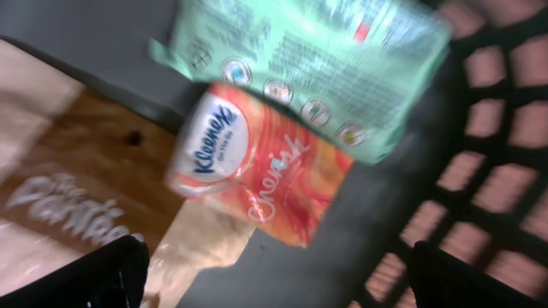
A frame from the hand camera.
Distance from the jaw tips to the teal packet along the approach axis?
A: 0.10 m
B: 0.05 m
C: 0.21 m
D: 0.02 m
B
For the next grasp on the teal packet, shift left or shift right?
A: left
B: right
B
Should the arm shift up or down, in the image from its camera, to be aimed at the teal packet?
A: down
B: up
B
